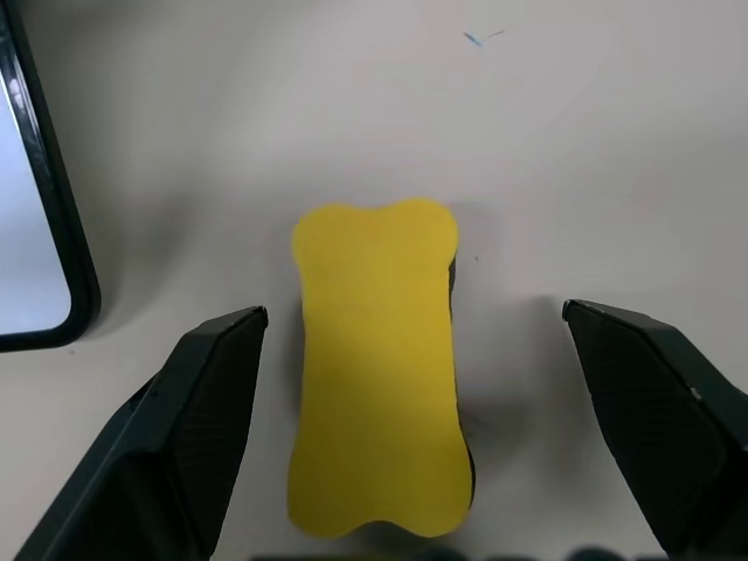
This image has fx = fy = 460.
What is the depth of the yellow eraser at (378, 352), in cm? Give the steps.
Actual size ≈ 6.0 cm
Edge pixels: (377, 209), (380, 521)
Size in pixels = √((380 - 377)² + (521 - 209)²) = 312 px
Depth = focal length · actual size / size in pixels = 460 · 6.0 / 312 = 8.8 cm
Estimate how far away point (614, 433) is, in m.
0.08
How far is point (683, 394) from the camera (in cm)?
6.5
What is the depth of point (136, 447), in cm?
5.7
